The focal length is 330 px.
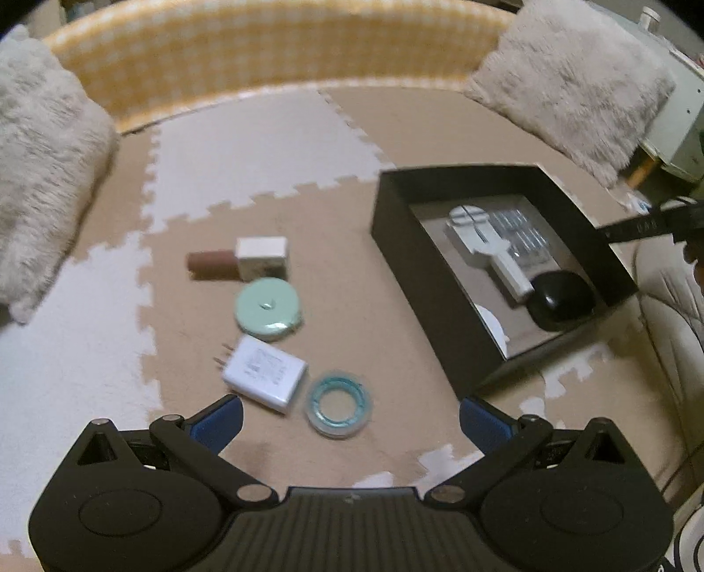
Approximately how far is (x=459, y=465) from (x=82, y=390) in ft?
0.968

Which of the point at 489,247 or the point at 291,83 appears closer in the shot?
the point at 489,247

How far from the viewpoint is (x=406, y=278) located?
256mm

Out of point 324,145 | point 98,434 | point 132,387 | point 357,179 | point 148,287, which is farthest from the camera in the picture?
point 324,145

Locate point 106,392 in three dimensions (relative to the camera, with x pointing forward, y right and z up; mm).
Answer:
(199, -190, -56)

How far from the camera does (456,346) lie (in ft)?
0.698

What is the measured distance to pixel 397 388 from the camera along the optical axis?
0.229 metres

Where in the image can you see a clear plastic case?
(521, 235)

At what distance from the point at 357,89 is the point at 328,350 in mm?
515

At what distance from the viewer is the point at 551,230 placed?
305 mm

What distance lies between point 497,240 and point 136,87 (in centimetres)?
56.2

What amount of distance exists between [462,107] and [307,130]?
0.332m

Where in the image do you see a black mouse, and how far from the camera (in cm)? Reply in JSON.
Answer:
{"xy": [561, 299], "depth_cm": 24.8}

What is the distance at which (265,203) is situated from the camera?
1.027 ft

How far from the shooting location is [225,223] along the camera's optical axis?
0.966ft

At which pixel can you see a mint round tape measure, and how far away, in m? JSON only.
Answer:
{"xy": [267, 309], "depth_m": 0.236}

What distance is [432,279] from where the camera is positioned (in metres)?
0.218

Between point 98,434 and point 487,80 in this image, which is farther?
point 487,80

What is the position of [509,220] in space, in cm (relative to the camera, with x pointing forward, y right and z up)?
(31.3, 17.0, 10.8)

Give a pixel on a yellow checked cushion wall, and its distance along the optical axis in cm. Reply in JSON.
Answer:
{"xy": [281, 57], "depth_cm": 40.0}

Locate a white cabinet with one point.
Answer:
(678, 131)

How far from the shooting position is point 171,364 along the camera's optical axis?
22.0cm

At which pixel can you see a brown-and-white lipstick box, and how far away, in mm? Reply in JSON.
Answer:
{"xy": [240, 262], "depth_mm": 241}
